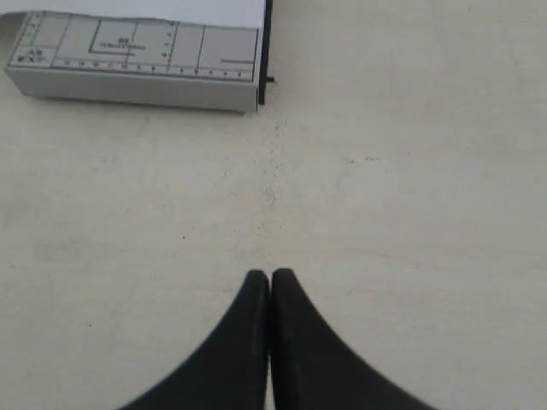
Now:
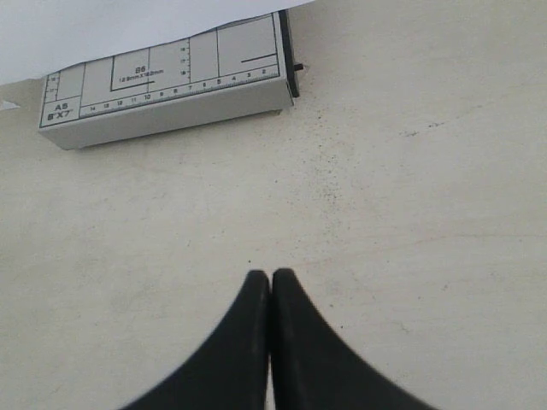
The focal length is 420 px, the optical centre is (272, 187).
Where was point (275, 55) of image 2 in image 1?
[252, 63]
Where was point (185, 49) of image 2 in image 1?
[171, 35]
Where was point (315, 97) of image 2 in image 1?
[277, 110]
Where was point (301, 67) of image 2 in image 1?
[272, 80]
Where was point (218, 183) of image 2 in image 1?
[171, 162]
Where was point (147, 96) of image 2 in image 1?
[124, 66]
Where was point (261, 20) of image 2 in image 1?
[247, 31]
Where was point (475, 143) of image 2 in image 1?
[399, 181]
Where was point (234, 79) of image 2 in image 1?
[211, 74]
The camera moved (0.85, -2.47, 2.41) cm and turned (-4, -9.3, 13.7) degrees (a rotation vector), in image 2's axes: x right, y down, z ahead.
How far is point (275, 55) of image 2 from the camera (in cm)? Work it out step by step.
Match in image 1: (252, 63)
Lens distortion: small
Corrected for the turn = (252, 63) rotated by (4, 9.3, -13.7) degrees = (287, 31)
Disparity in y = 31 - 55 = -24 px
Pixels from centre = 31 - 187 = -156 px
Depth = (focal length × move down - pixels from centre × move ahead) / disparity = (420 × (-2.47) - (-156) × 2.41) / (-24) = (-1037.4 - (-375.96)) / (-24) = -661.44 / (-24) = 27.6 cm
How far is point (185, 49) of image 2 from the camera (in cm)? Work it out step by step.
Match in image 1: (171, 35)
Lens distortion: small
Corrected for the turn = (171, 35) rotated by (4, 9.3, -13.7) degrees = (203, 27)
Disparity in y = 27 - 49 = -22 px
Pixels from centre = 27 - 187 = -160 px
Depth = (focal length × move down - pixels from centre × move ahead) / disparity = (420 × (-2.47) - (-160) × 2.41) / (-22) = (-1037.4 - (-385.6)) / (-22) = -651.8 / (-22) = 29.6 cm
